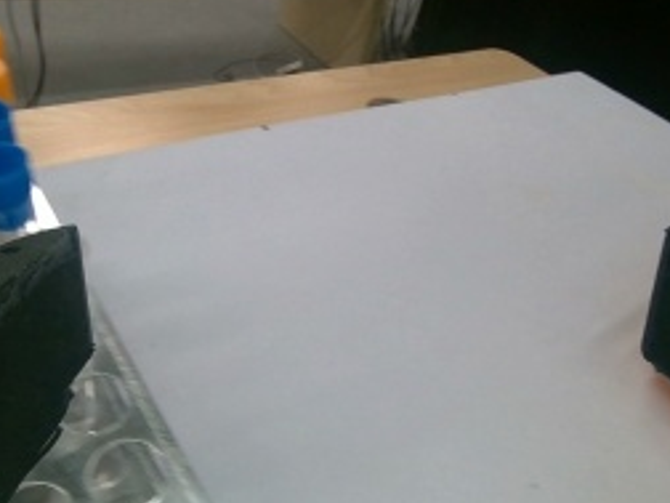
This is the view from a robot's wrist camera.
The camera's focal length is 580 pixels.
> Tell me if point (434, 405) is beyond 34 cm from the camera. (Y/N)
N
> please estimate depth for point (267, 158)
Tell me briefly.
Point (267, 158) sits about 38.9 cm away.
> Does point (527, 368) fall at a range of less than 43 cm from the camera? (Y/N)
Y
> depth from camera for point (506, 1)
Tell me briefly.
139.5 cm or so.
> What is the distance between point (506, 1) and point (527, 368), measured point to point? Tell me briefly.
Looks like 131.8 cm.
> Which is nearer to the camera, would you say: point (211, 211) or point (235, 310)? Tell me briefly.
The closer one is point (235, 310).
> Depth to point (333, 198), please. Tell me briefly.
Maybe 37.2 cm.
